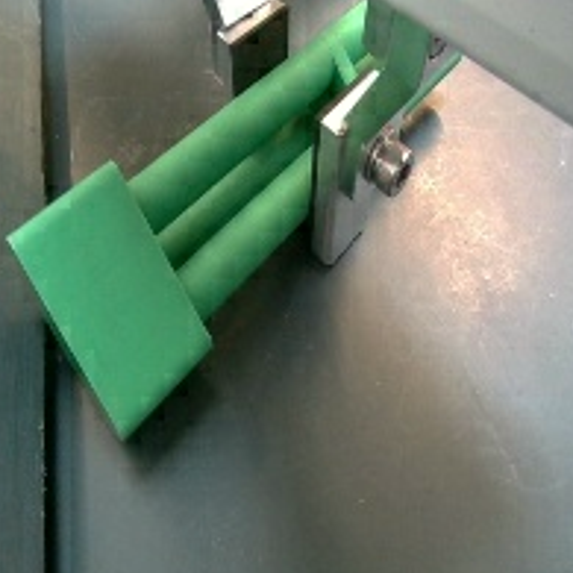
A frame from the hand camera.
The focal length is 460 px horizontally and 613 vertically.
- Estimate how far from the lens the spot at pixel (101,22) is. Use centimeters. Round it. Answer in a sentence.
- The camera sees the spot at pixel (101,22) at a depth of 20 cm.
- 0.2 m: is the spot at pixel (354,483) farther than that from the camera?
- Nope.
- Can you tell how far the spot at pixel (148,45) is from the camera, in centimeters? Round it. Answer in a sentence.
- Looking through the camera, the spot at pixel (148,45) is about 19 cm away.
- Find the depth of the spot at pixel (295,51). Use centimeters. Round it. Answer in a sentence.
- In this image, the depth of the spot at pixel (295,51) is roughly 19 cm.
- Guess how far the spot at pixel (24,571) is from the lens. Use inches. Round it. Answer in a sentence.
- Seen from the camera, the spot at pixel (24,571) lies at a depth of 4 in.
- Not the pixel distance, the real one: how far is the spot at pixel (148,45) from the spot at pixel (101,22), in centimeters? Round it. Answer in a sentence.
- The direct distance between the spot at pixel (148,45) and the spot at pixel (101,22) works out to 3 cm.
